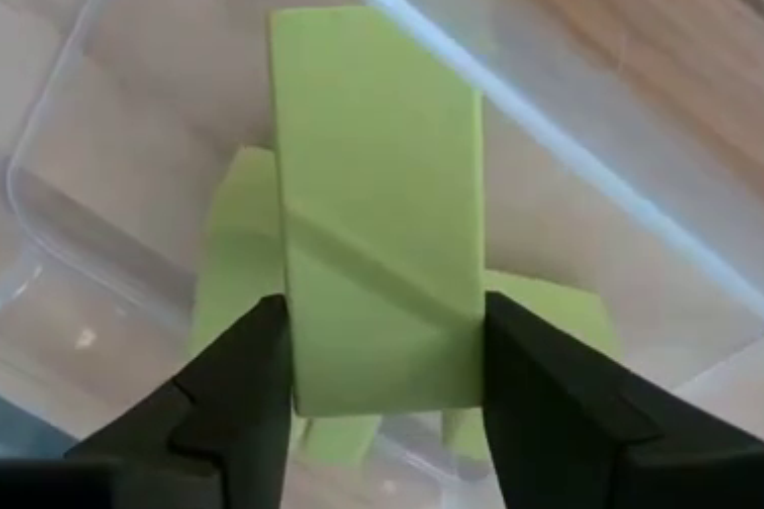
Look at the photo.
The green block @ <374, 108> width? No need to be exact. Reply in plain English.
About 28 mm.
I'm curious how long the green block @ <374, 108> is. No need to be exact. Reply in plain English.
58 mm.
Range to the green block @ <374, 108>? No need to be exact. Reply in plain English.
It's roughly 91 mm from the lens.
